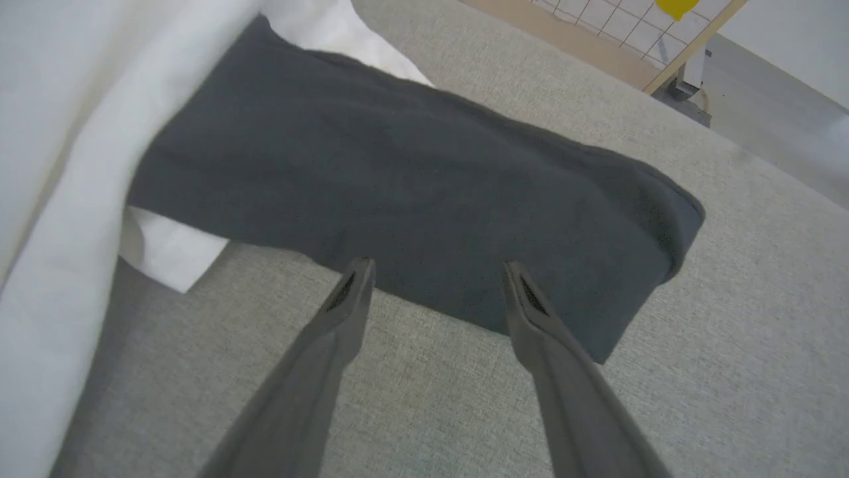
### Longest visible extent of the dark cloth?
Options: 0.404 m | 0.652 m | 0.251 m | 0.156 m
0.251 m

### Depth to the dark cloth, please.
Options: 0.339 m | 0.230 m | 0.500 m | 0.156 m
0.156 m

